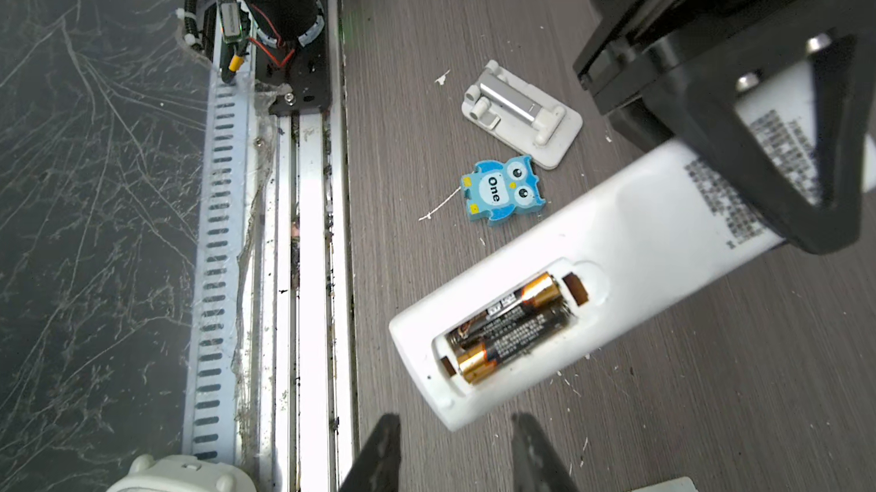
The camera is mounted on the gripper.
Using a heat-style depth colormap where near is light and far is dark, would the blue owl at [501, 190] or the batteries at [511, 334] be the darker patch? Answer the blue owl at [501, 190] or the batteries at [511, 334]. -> the blue owl
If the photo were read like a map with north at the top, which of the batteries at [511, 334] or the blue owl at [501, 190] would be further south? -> the batteries
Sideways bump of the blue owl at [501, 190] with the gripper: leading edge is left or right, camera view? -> right
